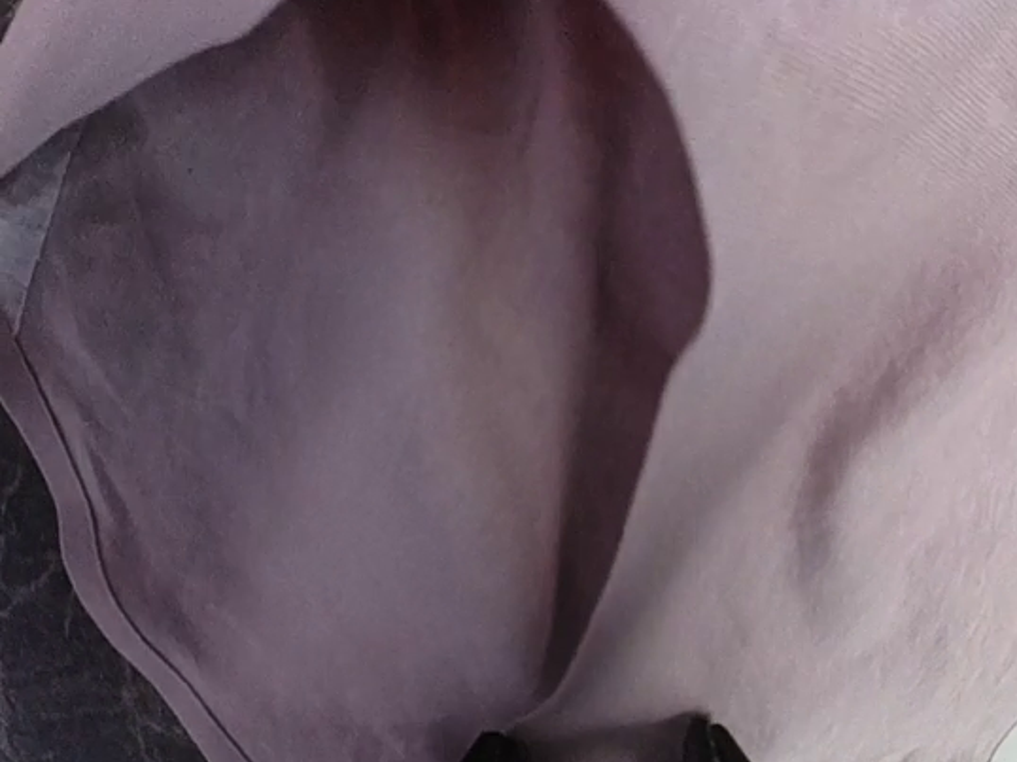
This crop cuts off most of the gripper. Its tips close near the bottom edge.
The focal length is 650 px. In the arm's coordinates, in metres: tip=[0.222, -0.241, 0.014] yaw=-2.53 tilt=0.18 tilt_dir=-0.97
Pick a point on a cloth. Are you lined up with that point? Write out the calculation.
Cloth: pixel (577, 354)
Where the gripper would land: (604, 750)
Offset right in the picture ≈ -0.002 m
Offset up in the picture ≈ 0.063 m
Picture right, in the arm's axes = (cos(yaw), sin(yaw)) = (cos(-2.53), sin(-2.53)) = (-0.819, -0.574)
Picture up, in the arm's axes = (-sin(yaw), cos(yaw)) = (0.574, -0.819)
Move = offset right × picture right + offset up × picture up = -0.002 × (-0.819, -0.574) + 0.063 × (0.574, -0.819) = (0.038, -0.050) m
New position = tip + move = (0.222, -0.241) + (0.038, -0.050) = (0.260, -0.291) m
Distance to move = √(0.038² + (-0.050)²) = 0.063 m
Lined up (within 0.02 m)? 0.063 ≥ 0.02, so no
